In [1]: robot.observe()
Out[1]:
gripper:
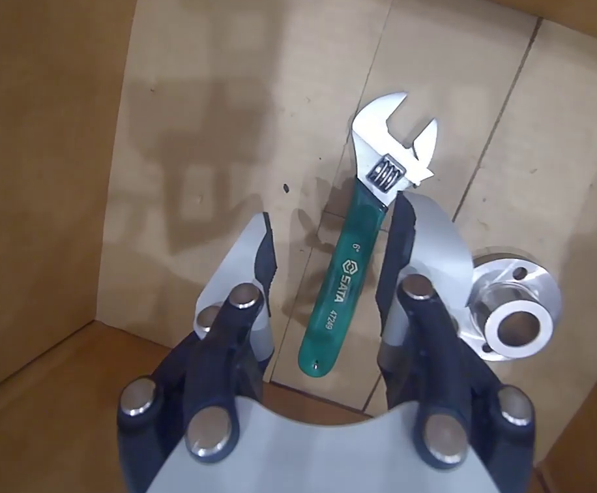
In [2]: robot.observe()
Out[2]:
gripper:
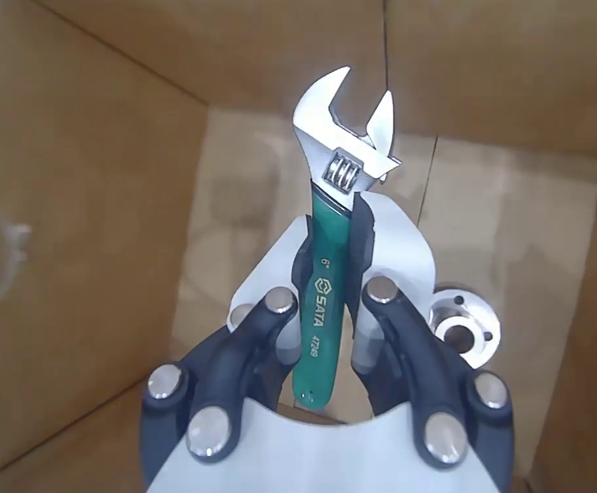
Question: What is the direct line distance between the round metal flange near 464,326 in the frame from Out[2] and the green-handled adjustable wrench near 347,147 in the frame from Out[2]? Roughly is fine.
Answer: 157 mm

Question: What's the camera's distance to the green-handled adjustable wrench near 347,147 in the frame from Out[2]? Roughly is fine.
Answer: 109 mm

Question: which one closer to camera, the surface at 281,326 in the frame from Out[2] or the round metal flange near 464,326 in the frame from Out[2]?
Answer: The surface at 281,326 in the frame from Out[2]

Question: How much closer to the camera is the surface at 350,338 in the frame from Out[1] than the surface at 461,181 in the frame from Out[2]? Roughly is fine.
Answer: 41 mm

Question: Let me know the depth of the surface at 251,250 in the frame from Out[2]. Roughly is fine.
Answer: 249 mm

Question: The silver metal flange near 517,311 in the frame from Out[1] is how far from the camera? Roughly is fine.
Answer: 135 mm

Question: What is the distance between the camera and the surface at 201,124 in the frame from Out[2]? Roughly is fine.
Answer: 257 mm

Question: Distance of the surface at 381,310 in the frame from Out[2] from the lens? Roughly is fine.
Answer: 83 mm

